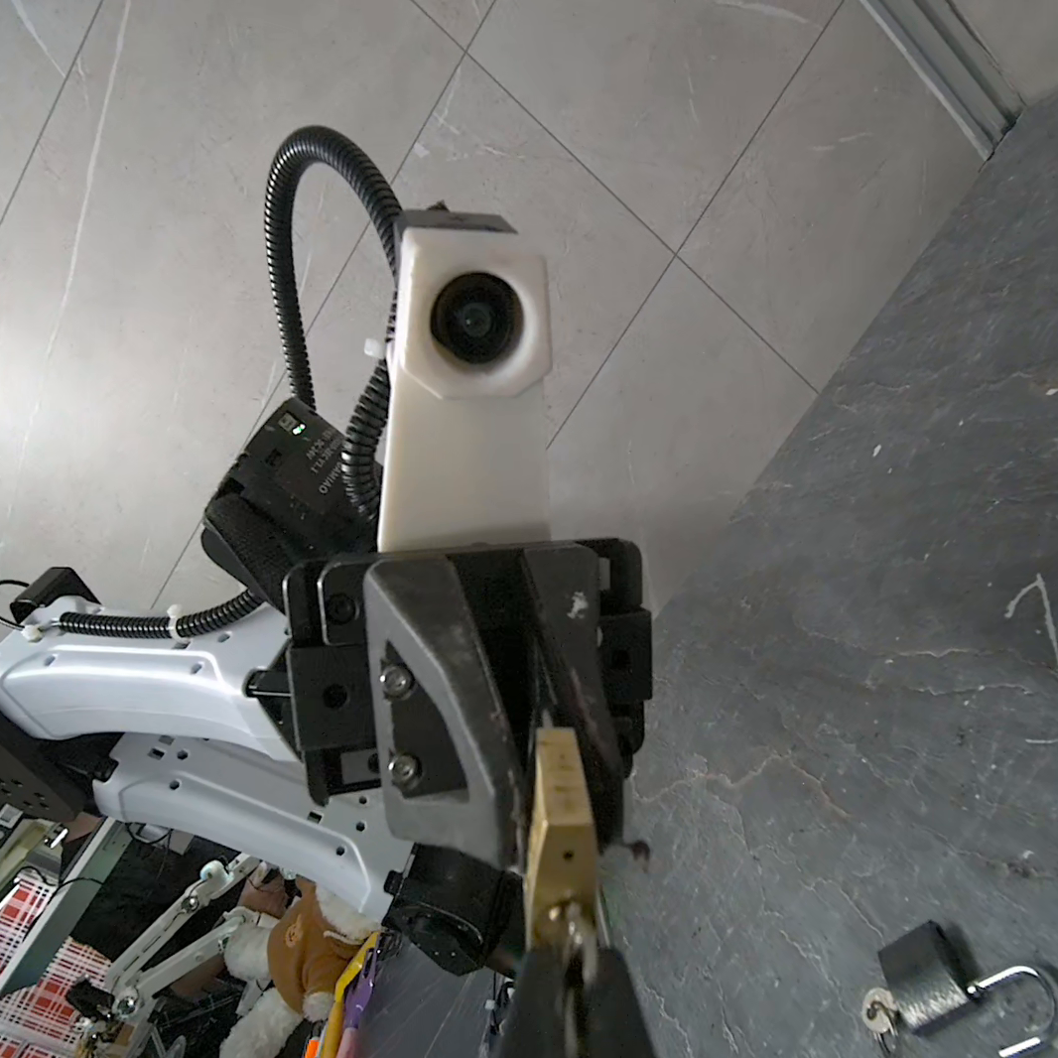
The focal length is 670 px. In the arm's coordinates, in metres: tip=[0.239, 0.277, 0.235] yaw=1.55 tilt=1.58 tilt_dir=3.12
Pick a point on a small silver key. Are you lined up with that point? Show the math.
Small silver key: at (570, 929)
Going straight down, the gripper lands: below the picture
Error right in the picture ≈ 0.008 m
Error up in the picture ≈ -0.002 m
Picture right, in the arm's axes = (cos(yaw), sin(yaw)) = (cos(1.55), sin(1.55)) = (0.021, 1.000)
Picture up, in the arm's axes = (-sin(yaw), cos(yaw)) = (-1.000, 0.021)
Move = error right * picture right + error up * picture up = 0.008 * (0.021, 1.000) + (-0.002) * (-1.000, 0.021) = (0.002, 0.008) m
Target = tip + move = (0.239, 0.277) + (0.002, 0.008) = (0.241, 0.285) m
Distance to move = sqrt(0.002^2 + 0.008^2) = 0.008 m
Lined up (within 0.02 m)? 0.008 < 0.02, so yes
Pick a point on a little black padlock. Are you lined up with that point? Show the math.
Little black padlock: at (927, 991)
Going straight down, the gripper lands: below the picture
Error right in the picture ≈ -0.034 m
Error up in the picture ≈ 0.108 m
Picture right, in the arm's axes = (cos(yaw), sin(yaw)) = (cos(1.55), sin(1.55)) = (0.021, 1.000)
Picture up, in the arm's axes = (-sin(yaw), cos(yaw)) = (-1.000, 0.021)
Move = error right * picture right + error up * picture up = -0.034 * (0.021, 1.000) + 0.108 * (-1.000, 0.021) = (-0.109, -0.032) m
Target = tip + move = (0.239, 0.277) + (-0.109, -0.032) = (0.130, 0.245) m
Distance to move = sqrt((-0.109)^2 + (-0.032)^2) = 0.114 m
Lined up (within 0.02 m)? 0.114 >= 0.02, so no
